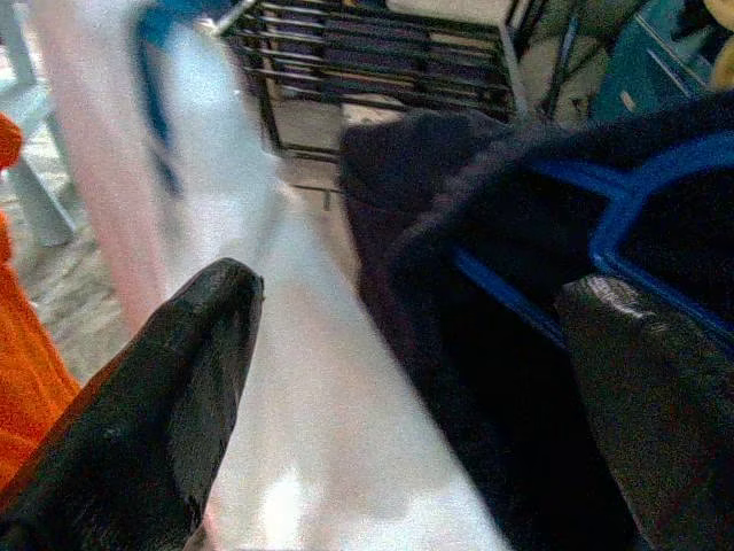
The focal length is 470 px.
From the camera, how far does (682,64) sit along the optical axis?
60.1cm

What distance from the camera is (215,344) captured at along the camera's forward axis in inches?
2.90

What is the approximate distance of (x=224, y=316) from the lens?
78 millimetres

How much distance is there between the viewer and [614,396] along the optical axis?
8.2 centimetres

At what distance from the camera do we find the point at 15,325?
0.35 metres

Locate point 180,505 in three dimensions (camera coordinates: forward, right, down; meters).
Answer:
(0.066, -0.027, 0.034)

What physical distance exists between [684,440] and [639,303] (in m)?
0.02

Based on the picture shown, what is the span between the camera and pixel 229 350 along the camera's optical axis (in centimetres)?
8.1

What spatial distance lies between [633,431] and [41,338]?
1.418 ft

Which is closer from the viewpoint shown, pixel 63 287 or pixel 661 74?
pixel 661 74

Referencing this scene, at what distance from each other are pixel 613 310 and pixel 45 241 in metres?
1.16

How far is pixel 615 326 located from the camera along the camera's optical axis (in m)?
0.08

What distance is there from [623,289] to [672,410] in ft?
0.07

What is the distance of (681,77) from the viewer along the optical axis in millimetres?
603

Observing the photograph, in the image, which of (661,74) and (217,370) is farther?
(661,74)

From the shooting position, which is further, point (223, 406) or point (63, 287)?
point (63, 287)

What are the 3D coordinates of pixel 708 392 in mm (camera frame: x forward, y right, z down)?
(61, 45, 16)

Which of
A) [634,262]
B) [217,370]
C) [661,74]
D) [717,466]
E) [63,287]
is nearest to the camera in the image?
[717,466]

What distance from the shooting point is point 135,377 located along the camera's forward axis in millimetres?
62

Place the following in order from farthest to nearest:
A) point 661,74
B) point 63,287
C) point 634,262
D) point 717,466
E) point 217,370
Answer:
1. point 63,287
2. point 661,74
3. point 634,262
4. point 217,370
5. point 717,466

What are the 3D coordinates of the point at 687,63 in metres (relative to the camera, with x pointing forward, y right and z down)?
(0.593, 0.409, -0.265)
